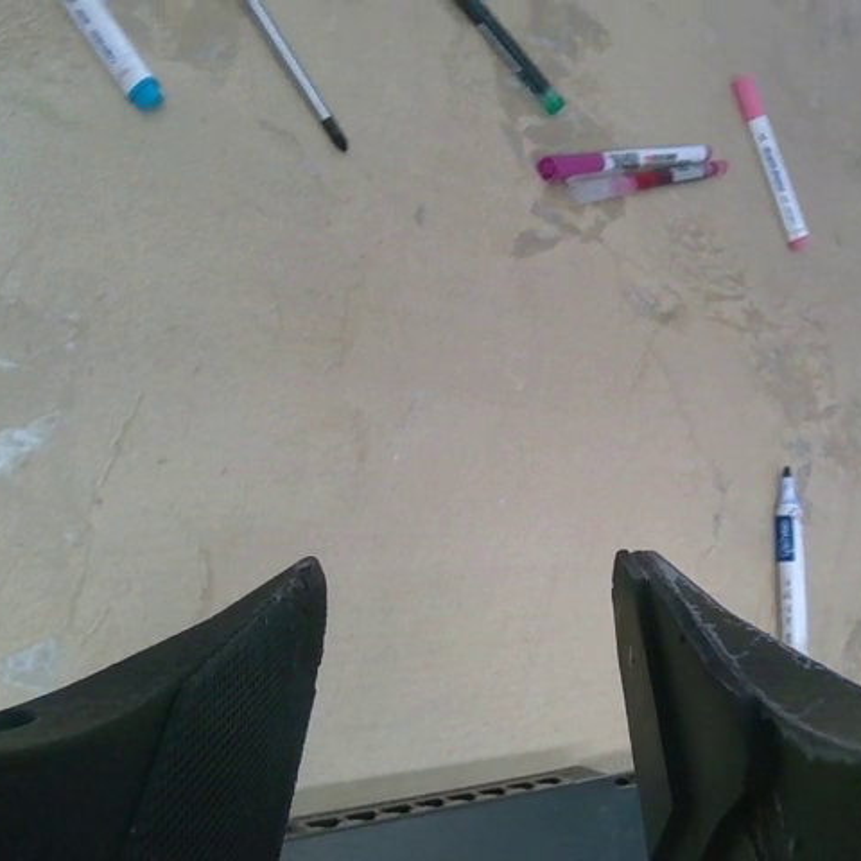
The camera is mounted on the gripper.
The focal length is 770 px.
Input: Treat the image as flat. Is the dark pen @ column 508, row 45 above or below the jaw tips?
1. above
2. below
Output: 1
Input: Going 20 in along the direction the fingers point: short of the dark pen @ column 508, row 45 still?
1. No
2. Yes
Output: 1
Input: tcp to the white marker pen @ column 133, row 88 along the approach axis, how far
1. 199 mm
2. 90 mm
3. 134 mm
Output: 1
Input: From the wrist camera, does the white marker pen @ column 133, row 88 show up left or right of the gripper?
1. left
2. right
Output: 1
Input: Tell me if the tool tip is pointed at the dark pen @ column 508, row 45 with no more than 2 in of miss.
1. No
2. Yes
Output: 2
